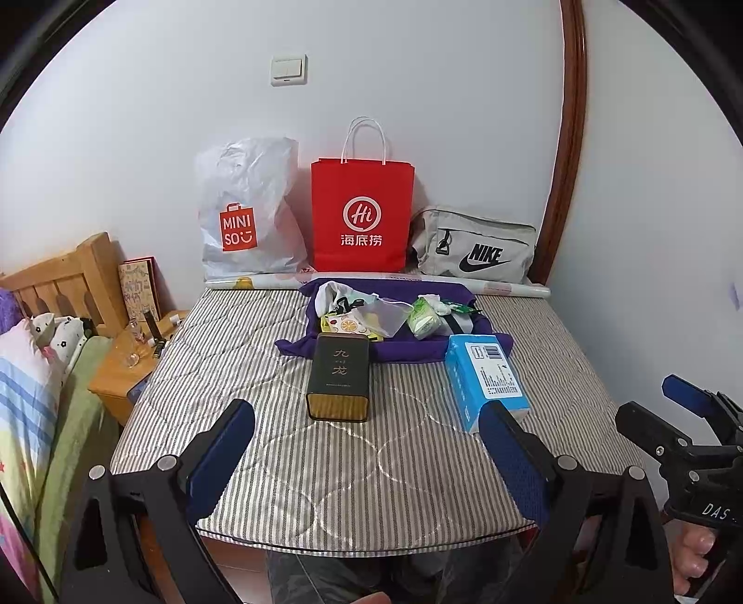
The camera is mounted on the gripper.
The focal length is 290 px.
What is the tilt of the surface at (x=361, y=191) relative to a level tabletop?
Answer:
88 degrees
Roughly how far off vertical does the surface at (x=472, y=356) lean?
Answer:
88 degrees
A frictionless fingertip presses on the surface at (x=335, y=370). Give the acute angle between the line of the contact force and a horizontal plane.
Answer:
89 degrees
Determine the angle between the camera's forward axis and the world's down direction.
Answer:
56 degrees
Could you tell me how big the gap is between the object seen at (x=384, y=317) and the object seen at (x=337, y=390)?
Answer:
6.3 cm
